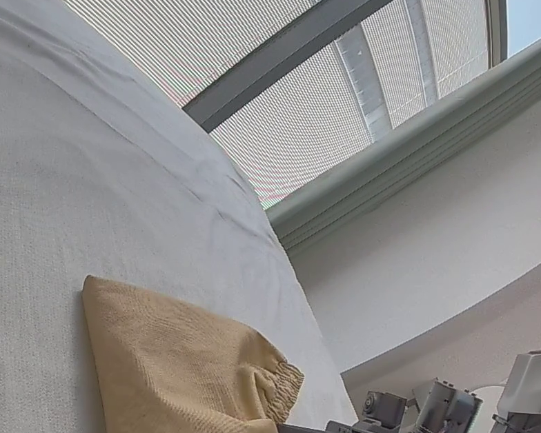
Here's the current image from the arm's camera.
How far is the spot at pixel x=164, y=148 from me, looking through this camera?
(A) 28.9 inches
(B) 16.0 inches
(C) 8.9 inches
(D) 4.9 inches
-> A
Quick one: the spot at pixel x=456, y=297 nearer the lens than the spot at pixel x=207, y=300?
(A) No
(B) Yes
-> A
How far apart, point to point, are the spot at pixel x=457, y=376 and the spot at pixel x=93, y=402?
(A) 48.7 inches
(B) 104.5 inches
-> B
What is the distance between the camera and the spot at pixel x=457, y=376?
(A) 89.4 inches
(B) 191.3 inches
-> A
Could you estimate how far the spot at pixel x=93, y=402 is from the camera?
(A) 12.3 inches
(B) 8.1 inches
-> B
Compute the norm of the vector from the spot at pixel x=456, y=297 to the spot at pixel x=207, y=300.
(A) 18.9 inches
(B) 73.1 inches
(C) 37.2 inches
-> B
Between the spot at pixel x=453, y=185 and the spot at pixel x=159, y=395, which is nearer the lens?
(A) the spot at pixel x=159, y=395
(B) the spot at pixel x=453, y=185
-> A
Compute the norm of the vector from the spot at pixel x=159, y=395 to the spot at pixel x=453, y=185.
(A) 90.2 inches
(B) 42.7 inches
-> A
